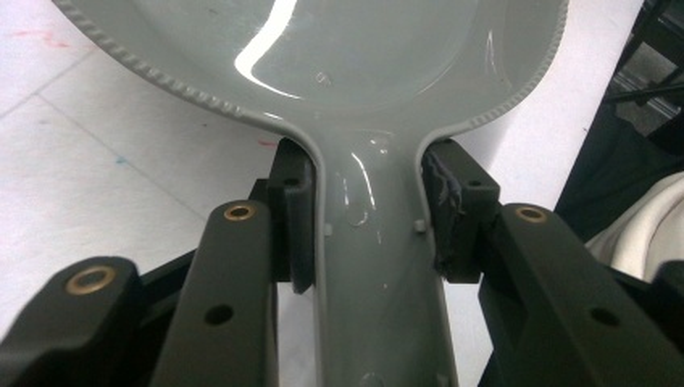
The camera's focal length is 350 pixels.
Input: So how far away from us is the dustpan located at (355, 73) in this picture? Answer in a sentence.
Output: I'd estimate 11.2 cm.
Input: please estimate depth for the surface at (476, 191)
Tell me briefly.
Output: Maybe 7.4 cm.
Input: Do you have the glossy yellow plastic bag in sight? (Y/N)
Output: N
